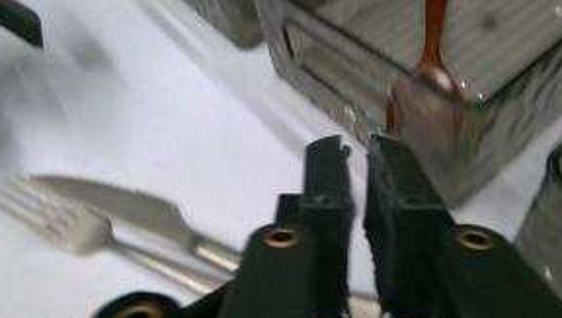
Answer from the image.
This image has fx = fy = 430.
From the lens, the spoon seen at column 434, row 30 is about 26 cm away.
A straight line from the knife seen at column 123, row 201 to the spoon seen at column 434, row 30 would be 21 cm long.
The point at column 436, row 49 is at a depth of 25 cm.
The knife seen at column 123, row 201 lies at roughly 24 cm from the camera.
